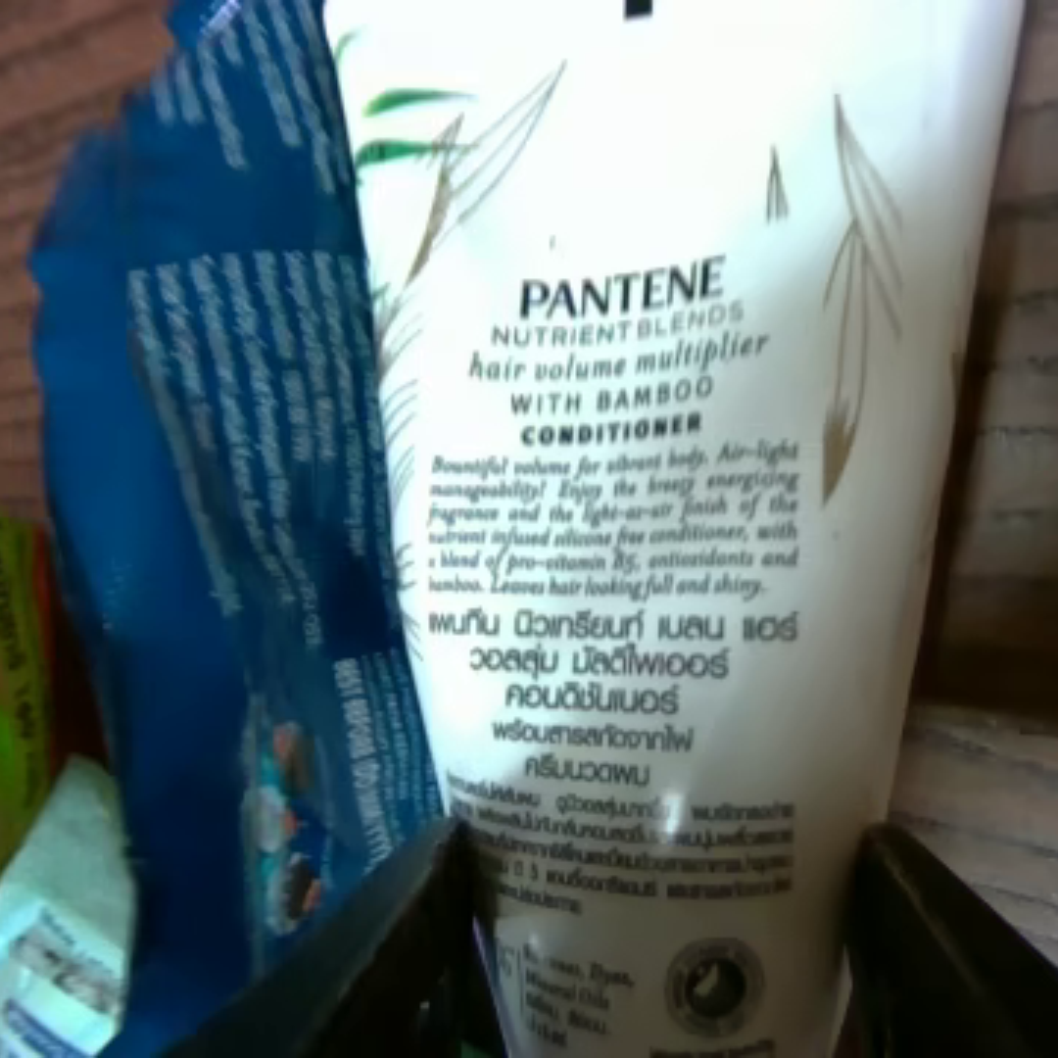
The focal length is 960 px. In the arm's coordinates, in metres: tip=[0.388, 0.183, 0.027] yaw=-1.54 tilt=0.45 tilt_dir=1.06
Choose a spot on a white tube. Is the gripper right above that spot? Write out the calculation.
White tube: at (677, 186)
Where the gripper would land: (655, 873)
Gap right in the image: about 0.001 m
Gap up in the image: about 0.066 m
Image right, in the arm's axes = (cos(yaw), sin(yaw)) = (cos(-1.54), sin(-1.54)) = (0.031, -1.000)
Image up, in the arm's axes = (-sin(yaw), cos(yaw)) = (1.000, 0.031)
Move = gap right * image right + gap up * image up = 0.001 * (0.031, -1.000) + 0.066 * (1.000, 0.031) = (0.066, 0.001) m
Goal = tip + move = (0.388, 0.183) + (0.066, 0.001) = (0.454, 0.184) m
Distance to move = sqrt(0.066^2 + 0.001^2) = 0.066 m
Lined up (within 0.02 m)? 0.066 >= 0.02, so no
